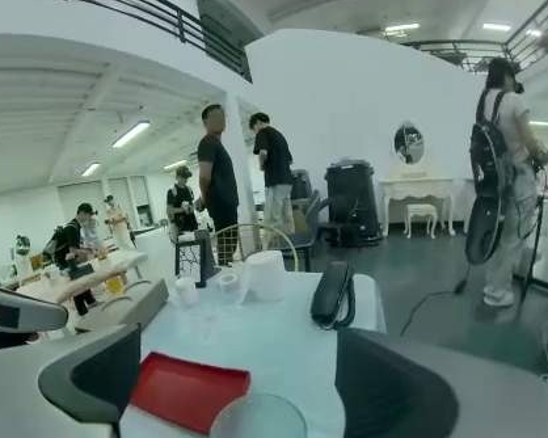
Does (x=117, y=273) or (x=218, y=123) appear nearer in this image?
(x=117, y=273)

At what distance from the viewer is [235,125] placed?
2570mm

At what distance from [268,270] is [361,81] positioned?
3.11 m

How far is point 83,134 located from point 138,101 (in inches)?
50.99

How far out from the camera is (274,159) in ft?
6.34

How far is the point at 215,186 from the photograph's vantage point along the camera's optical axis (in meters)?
1.39

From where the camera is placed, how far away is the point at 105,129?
8.479 ft

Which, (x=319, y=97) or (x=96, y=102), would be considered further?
(x=319, y=97)

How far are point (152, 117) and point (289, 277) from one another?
149.26 inches

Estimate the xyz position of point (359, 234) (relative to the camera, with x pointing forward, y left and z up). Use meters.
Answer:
(2.258, -0.999, -0.164)

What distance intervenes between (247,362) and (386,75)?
133.17 inches

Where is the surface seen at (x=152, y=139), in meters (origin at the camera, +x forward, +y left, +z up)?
(3.706, 2.579, 1.796)

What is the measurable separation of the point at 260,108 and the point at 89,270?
326.4 cm

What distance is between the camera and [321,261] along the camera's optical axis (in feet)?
6.88

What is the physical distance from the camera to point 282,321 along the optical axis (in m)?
0.36

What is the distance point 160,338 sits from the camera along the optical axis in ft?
1.07

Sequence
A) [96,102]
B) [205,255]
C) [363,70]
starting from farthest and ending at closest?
[363,70]
[96,102]
[205,255]

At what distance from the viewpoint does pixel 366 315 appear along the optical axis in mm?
346

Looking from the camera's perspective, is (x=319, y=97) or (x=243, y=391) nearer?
(x=243, y=391)

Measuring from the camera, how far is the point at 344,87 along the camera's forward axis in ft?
8.34

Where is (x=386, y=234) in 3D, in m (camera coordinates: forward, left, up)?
(2.468, -1.462, -0.177)

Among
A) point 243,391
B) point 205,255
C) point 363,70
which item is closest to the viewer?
point 243,391

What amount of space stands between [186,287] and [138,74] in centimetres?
266.4
